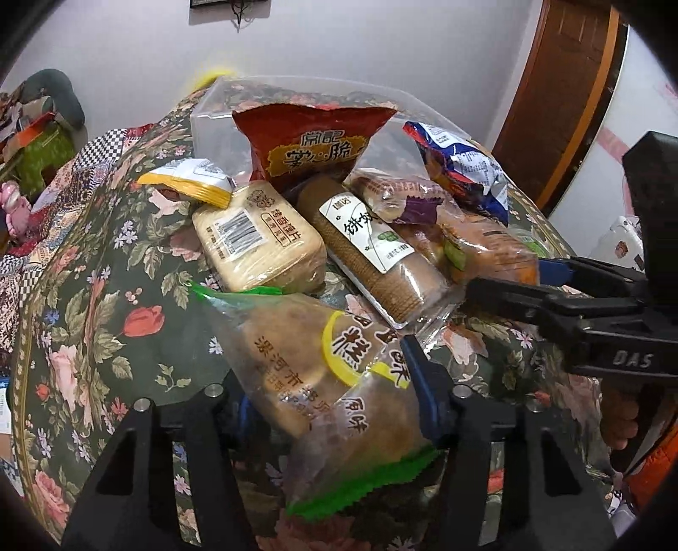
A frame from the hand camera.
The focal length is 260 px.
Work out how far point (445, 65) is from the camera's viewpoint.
121.6 centimeters
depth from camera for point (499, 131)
166.2 centimeters
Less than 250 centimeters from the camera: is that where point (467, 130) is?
yes
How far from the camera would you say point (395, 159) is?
22.4 centimeters
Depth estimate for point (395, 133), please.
19.8 centimeters
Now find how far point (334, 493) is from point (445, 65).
198.9 centimeters
